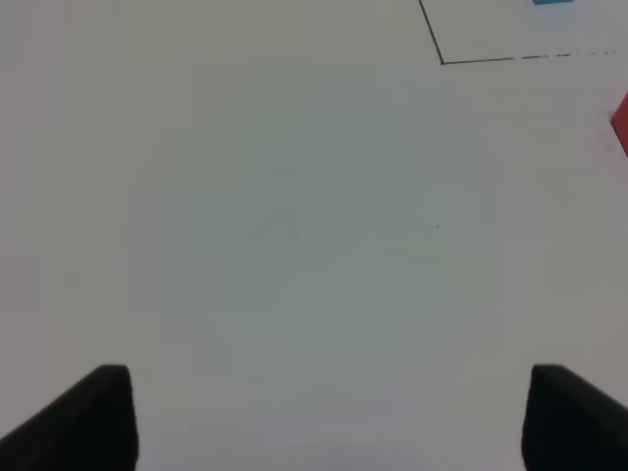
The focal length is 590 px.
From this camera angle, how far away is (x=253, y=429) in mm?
317

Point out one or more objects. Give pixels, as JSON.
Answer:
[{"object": "red block", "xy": [620, 123]}]

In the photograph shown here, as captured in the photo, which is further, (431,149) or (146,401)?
(431,149)

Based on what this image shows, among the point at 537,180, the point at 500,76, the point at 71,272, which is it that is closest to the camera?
the point at 71,272

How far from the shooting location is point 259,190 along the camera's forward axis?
0.416 metres

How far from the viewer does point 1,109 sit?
1.493ft

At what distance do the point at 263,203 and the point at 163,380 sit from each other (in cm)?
13.7

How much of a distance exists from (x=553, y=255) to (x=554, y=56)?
21.4 cm

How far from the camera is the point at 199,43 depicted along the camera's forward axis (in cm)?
51.1

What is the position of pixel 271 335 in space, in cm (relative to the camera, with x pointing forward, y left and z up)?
(35.0, 2.8, -5.6)

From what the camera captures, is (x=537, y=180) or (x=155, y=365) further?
(x=537, y=180)

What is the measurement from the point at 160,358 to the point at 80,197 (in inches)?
5.40

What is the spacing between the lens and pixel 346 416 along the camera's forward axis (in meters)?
0.323

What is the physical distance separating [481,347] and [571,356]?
5.3 cm

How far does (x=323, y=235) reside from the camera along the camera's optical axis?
395 millimetres

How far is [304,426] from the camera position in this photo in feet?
1.047

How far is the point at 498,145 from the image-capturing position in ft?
1.475

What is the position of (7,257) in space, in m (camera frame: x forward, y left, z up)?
(0.375, 0.195, -0.011)
